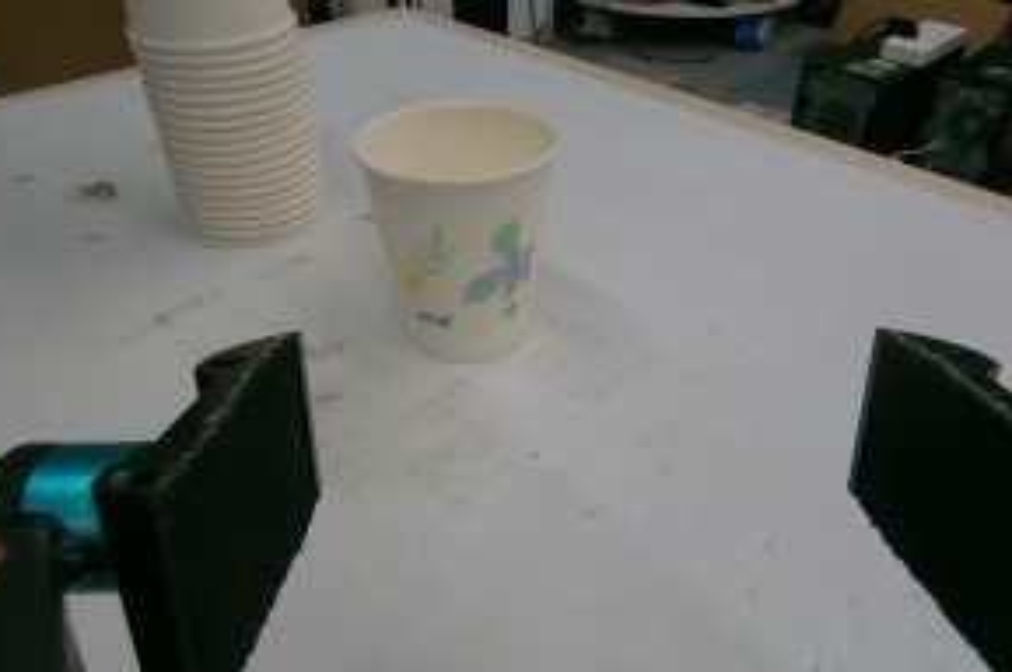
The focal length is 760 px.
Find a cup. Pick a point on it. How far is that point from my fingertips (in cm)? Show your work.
Where the fingertips would meet: pixel (585, 463), depth ≈ 11.2 cm
Cup: pixel (456, 155), depth ≈ 30.2 cm
Forward = object depth − fingertip depth = 30.2 − 11.2 = 19.0 cm
Right of the fingertips ≈ -3.6 cm
Down from the fingertips ≈ -11.1 cm
Total distance = √(forward² + right² + down²) = √(19.0² + (-3.6)² + (-11.1)²) = 22.3 cm
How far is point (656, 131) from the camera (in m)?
0.483
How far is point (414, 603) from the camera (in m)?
0.220
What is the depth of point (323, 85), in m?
0.542
